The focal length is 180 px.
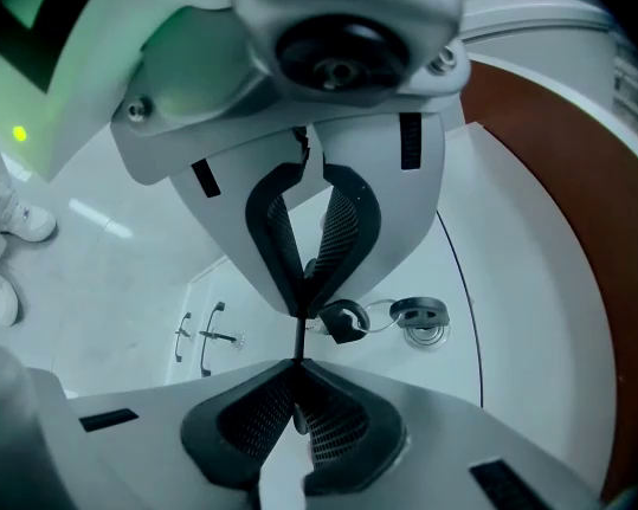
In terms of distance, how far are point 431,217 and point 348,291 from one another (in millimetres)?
59

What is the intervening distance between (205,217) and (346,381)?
0.305 ft

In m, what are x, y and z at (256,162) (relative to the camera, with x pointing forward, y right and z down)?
(0.063, -0.023, -0.036)

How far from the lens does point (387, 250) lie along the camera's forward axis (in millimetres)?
92

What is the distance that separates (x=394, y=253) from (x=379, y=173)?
0.140 feet

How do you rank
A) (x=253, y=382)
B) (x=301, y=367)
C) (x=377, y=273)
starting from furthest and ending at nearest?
(x=377, y=273)
(x=301, y=367)
(x=253, y=382)

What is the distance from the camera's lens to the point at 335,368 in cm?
7.3

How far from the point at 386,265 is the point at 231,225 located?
0.271 ft

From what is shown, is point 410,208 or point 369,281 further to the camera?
point 369,281

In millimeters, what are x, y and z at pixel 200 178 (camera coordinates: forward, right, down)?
(63, -48, -33)

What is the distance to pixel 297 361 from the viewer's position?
80 mm

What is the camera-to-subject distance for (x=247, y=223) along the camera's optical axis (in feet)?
0.254

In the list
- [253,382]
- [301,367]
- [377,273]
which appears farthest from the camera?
[377,273]

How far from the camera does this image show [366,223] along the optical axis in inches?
3.29

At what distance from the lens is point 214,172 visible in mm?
62

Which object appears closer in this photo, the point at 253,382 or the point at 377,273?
the point at 253,382

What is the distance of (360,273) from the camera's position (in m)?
0.100

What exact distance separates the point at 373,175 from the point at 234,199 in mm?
58

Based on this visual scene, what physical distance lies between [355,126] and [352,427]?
0.100m

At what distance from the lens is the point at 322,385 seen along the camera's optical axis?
6.1 cm

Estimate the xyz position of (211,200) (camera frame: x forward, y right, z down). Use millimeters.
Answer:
(69, -46, -25)

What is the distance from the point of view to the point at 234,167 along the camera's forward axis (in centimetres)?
6.3

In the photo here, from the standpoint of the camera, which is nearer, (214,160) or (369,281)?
(214,160)
